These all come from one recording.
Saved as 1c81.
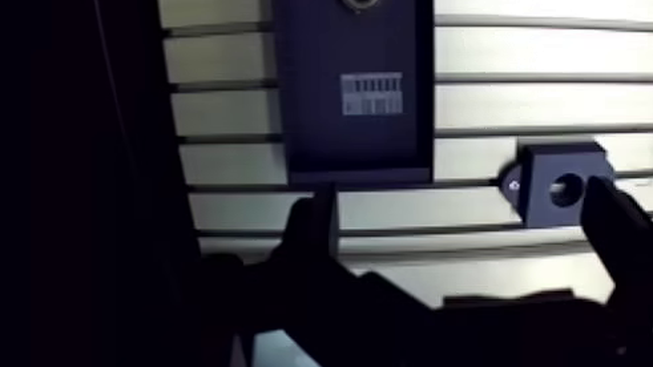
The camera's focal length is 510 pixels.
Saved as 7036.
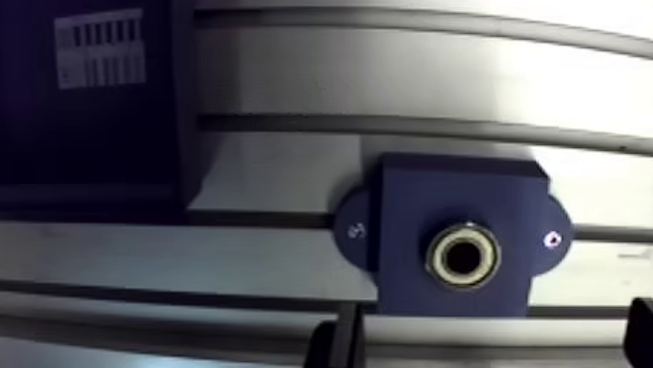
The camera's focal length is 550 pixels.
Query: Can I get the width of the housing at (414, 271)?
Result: My estimate is 77 millimetres.
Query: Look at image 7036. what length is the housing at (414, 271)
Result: Best guess, 118 millimetres.
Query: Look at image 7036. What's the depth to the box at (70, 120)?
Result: Maybe 231 millimetres.
